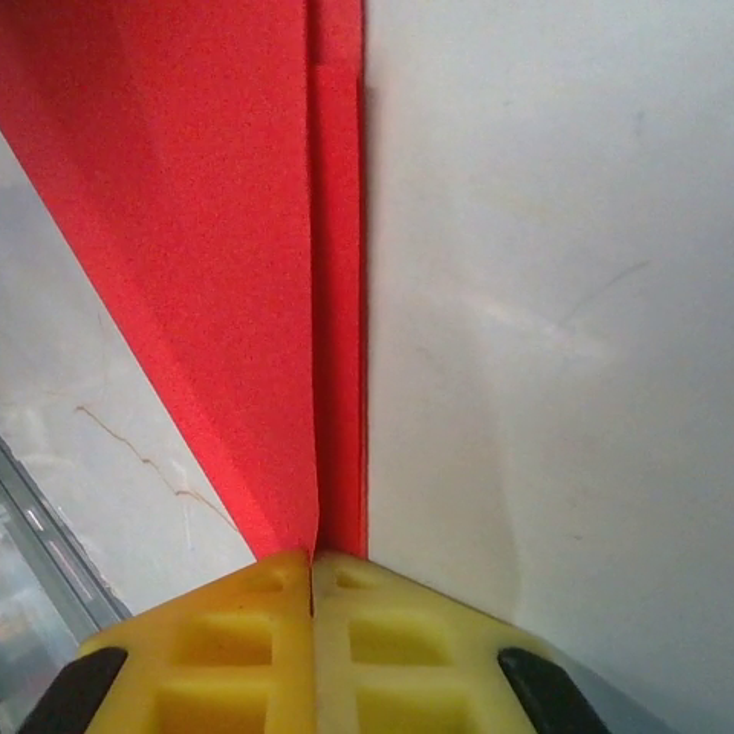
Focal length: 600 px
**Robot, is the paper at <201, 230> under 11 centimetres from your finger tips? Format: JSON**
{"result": true}

